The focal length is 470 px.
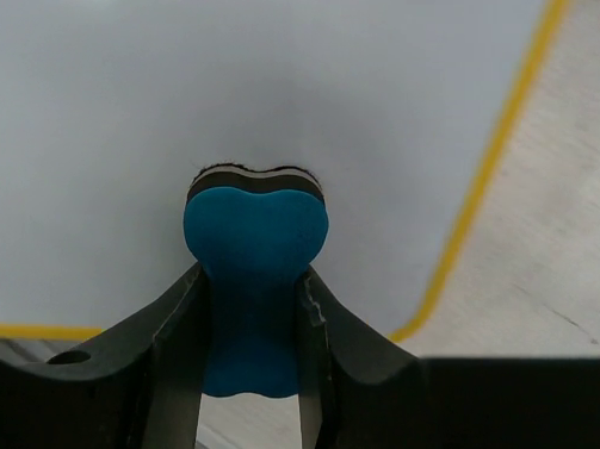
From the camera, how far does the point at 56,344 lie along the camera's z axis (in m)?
0.252

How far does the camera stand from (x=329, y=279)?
0.221m

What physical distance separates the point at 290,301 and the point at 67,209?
15.9cm

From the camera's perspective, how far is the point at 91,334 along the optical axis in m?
0.246

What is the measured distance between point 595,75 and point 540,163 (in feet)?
0.126

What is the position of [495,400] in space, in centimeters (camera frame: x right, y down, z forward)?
(1.4, 1.3, 3.4)

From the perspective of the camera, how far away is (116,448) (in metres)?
0.060

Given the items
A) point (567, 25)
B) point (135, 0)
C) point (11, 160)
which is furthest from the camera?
point (11, 160)

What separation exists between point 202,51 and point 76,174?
89mm

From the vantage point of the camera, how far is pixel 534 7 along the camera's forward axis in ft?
0.605

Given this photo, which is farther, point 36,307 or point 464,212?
point 36,307

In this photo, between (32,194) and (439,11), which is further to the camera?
(32,194)

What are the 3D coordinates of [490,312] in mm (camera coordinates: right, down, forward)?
(85, 40, 213)

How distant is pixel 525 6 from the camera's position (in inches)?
7.27

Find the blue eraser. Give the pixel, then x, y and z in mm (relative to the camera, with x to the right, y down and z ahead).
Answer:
(255,232), at (-11, 2, 120)

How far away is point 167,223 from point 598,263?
0.193 m

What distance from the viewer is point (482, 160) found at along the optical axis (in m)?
0.200

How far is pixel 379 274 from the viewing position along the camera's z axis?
0.217m
